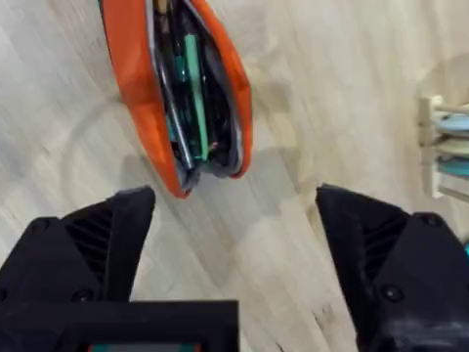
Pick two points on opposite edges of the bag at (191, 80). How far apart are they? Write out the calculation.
Real span ~ 10.4 cm
Edge pixels: (126, 105), (240, 62)
Span in the image = sqrt((240 - 126)**2 + (105 - 62)**2) = 122 px
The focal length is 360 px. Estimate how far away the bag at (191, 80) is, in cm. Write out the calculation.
Distance from the camera = focal length * real span / span in the image = 360 * 10.4 / 122 = 30.7 cm
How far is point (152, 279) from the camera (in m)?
0.409
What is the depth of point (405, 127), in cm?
42.5
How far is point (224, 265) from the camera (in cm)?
42.3
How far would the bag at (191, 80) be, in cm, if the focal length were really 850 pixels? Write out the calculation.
Distance from the camera = focal length * real span / span in the image = 850 * 10.4 / 122 = 72.5 cm
